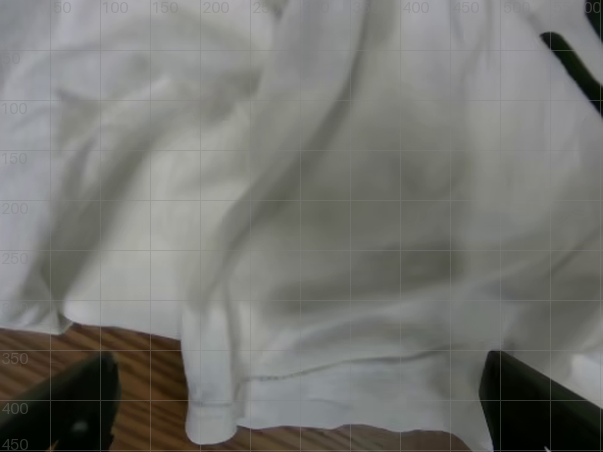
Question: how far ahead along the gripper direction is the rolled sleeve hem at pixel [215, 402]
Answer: 4.0 cm.

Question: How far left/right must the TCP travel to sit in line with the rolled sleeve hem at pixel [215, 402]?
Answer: 3.3 cm to the left.

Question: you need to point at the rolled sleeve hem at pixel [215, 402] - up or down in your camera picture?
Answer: Down.

